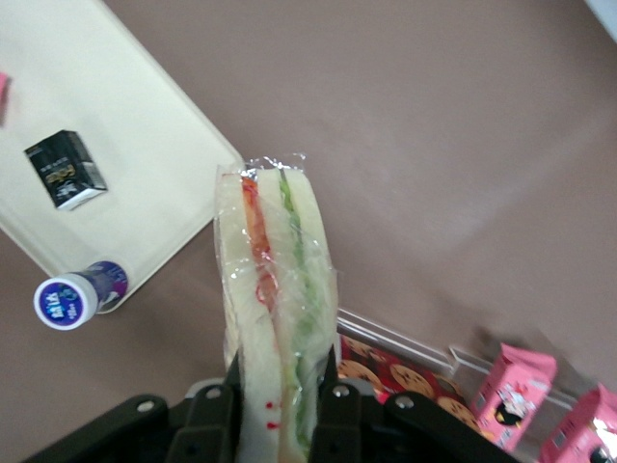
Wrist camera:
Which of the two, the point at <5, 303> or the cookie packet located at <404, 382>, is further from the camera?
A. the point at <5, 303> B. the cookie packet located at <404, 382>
A. the point at <5, 303>

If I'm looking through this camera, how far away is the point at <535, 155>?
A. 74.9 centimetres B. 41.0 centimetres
B. 41.0 centimetres

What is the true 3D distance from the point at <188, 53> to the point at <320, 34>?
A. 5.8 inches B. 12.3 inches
A. 5.8 inches

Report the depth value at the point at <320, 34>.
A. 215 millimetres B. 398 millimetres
B. 398 millimetres

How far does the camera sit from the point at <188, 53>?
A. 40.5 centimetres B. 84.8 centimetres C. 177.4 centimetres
A. 40.5 centimetres

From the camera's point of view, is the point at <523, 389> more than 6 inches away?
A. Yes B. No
A. Yes

